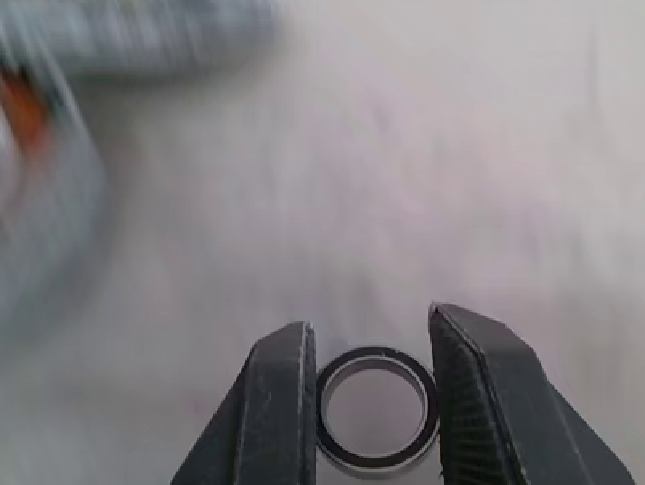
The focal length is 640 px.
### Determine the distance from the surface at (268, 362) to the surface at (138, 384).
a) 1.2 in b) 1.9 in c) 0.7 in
b

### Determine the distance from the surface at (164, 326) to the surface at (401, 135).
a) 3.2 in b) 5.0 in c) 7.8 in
a

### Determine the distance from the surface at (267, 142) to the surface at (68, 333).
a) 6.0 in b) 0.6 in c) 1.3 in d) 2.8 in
d

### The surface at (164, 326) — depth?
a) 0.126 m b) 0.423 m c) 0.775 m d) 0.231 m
a

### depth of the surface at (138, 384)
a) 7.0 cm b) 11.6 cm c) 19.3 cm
b

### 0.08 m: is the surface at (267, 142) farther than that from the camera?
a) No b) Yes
b

